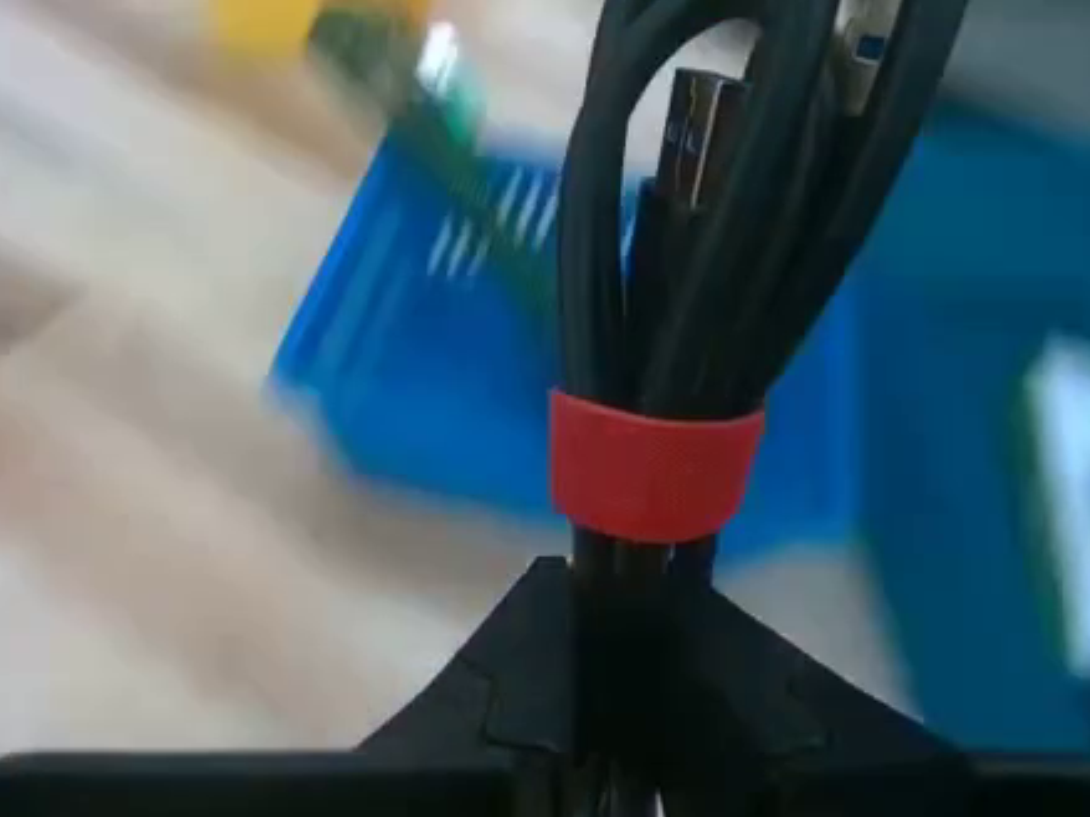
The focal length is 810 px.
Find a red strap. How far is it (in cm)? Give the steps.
Location: (644, 473)
Edges: (553, 462), (745, 481)
Size in the image = √((745 − 553)² + (481 − 462)²) = 193 px
True size ≈ 2.1 cm
Distance = focal length × true size / size in the image = 810 × 2.1 / 193 = 8.8 cm
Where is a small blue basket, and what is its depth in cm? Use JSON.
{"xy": [413, 353], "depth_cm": 27.7}
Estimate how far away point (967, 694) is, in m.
0.241
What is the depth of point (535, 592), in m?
0.092
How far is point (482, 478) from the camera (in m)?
0.231
